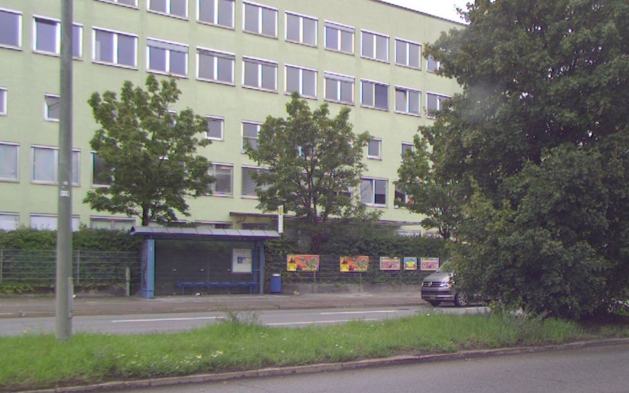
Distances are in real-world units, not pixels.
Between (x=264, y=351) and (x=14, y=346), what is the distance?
9.22 feet

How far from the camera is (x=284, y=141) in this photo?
27.4 meters

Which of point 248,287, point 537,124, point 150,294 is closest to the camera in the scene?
point 537,124

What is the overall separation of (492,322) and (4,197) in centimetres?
2824

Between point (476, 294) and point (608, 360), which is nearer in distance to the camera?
point (608, 360)

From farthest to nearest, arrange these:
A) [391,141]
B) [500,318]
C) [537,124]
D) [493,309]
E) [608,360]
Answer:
[391,141], [537,124], [493,309], [500,318], [608,360]

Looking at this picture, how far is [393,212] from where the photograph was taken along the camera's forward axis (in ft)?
134

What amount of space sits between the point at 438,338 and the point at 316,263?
1904 cm

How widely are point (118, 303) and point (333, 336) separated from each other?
41.1 ft

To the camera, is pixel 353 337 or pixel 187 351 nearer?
pixel 187 351

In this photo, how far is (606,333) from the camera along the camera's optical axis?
9817 millimetres

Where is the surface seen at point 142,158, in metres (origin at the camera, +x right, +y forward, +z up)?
(-6.36, 22.11, 1.31)

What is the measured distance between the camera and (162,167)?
74.9 feet

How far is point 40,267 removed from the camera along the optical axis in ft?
72.2

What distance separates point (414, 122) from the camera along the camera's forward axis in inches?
430

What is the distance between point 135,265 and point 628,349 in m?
19.2

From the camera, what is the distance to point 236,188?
117 ft

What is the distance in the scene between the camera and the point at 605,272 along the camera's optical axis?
440 inches

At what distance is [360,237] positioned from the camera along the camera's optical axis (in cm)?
2821

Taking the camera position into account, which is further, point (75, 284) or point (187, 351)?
point (75, 284)

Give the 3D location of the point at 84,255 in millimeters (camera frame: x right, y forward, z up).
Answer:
(-8844, 22786, -2241)

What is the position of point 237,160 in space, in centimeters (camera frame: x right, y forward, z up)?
(-464, 3598, 204)

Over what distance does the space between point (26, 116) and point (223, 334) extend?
2696cm
